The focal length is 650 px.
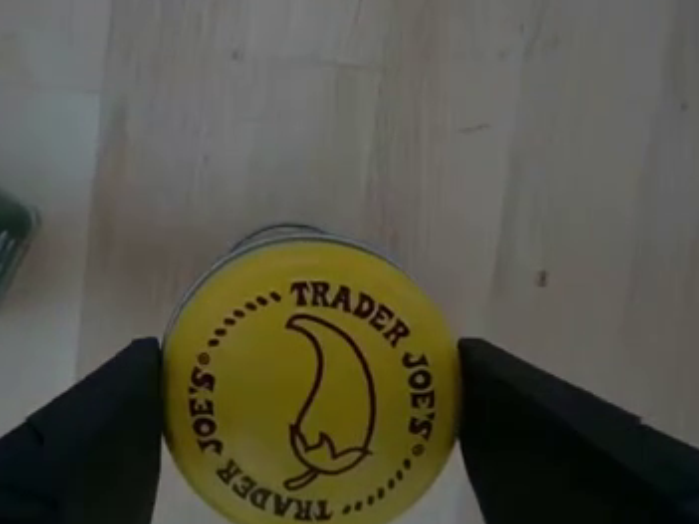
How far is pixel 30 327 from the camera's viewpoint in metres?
0.20

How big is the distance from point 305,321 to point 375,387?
15 millimetres

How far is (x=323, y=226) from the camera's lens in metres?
0.20

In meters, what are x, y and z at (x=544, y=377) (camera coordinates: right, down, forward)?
(0.026, 0.016, 0.093)

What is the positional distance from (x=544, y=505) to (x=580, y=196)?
149mm

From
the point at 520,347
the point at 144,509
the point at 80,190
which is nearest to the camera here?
the point at 144,509

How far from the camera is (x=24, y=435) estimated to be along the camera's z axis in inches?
2.57

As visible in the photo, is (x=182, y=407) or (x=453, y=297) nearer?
(x=182, y=407)

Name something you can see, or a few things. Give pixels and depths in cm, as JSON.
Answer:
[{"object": "yellow-lid jar", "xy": [307, 383], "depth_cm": 9.9}]

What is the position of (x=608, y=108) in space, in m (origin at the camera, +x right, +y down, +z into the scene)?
(0.078, -0.047, 0.211)

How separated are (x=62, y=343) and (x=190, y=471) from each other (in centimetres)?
12.1

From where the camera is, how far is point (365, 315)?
100 mm

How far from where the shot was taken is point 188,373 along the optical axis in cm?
9.8

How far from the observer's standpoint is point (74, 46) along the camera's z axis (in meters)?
0.19

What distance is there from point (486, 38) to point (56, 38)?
134 mm

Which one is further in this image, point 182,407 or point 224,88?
point 224,88

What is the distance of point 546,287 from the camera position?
0.21 meters

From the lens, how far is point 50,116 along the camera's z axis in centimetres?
19.2
